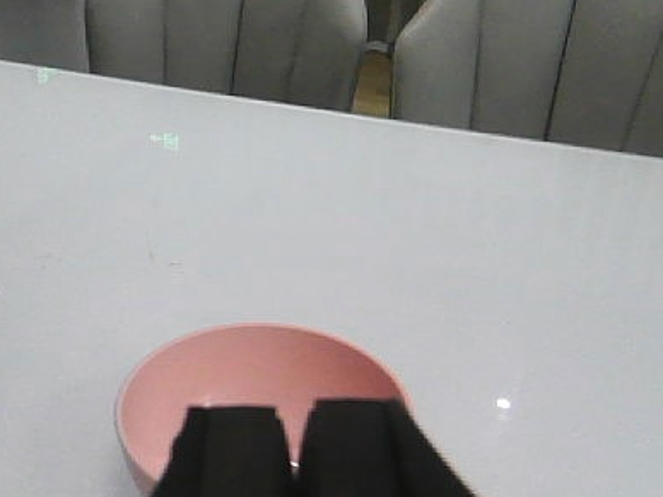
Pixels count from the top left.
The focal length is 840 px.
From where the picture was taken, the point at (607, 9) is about 126.0 centimetres away.
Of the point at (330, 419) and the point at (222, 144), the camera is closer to the point at (330, 419).
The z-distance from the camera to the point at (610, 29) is 125.7 centimetres.
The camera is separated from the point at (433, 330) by 56.4 centimetres.
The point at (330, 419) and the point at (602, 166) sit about 81.3 centimetres from each other.
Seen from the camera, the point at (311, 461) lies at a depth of 9.7 centimetres.
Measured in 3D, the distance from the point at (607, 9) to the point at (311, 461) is 128.6 centimetres.
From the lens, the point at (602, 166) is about 86.4 centimetres away.
